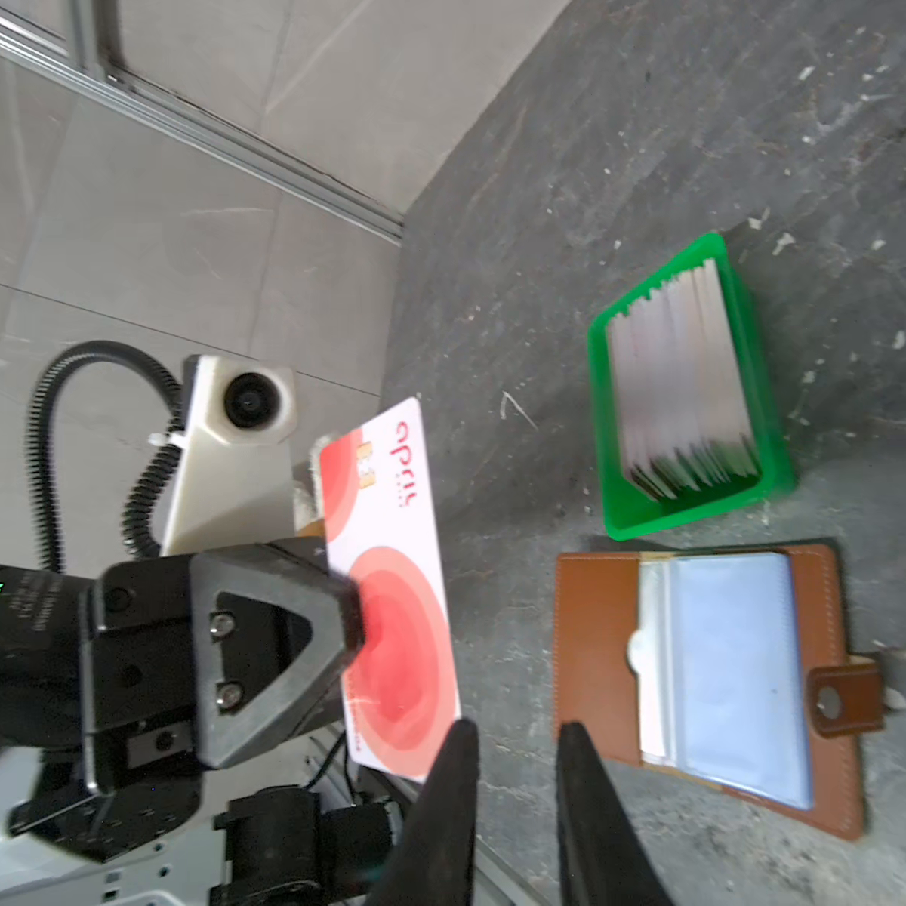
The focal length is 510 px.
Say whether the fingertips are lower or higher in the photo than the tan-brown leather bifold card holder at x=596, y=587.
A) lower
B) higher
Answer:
A
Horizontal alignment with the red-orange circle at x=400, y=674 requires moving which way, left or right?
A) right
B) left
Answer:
B
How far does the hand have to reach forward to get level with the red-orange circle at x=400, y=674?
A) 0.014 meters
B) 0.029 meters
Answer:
B
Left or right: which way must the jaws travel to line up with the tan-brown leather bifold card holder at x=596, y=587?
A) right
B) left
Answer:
A
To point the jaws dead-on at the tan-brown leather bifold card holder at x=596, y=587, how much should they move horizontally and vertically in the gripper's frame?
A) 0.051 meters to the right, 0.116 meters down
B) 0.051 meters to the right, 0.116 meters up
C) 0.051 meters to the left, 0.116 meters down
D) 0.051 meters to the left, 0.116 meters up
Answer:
A
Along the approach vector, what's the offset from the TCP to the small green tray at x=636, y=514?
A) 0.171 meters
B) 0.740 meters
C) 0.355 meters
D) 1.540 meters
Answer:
A
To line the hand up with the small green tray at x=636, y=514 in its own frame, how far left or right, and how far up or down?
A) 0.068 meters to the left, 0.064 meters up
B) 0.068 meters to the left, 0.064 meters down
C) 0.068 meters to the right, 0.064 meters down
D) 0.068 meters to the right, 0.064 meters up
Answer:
C
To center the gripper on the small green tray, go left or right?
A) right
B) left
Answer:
A
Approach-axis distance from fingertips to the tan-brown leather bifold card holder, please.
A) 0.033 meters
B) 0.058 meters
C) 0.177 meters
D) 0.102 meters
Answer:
C
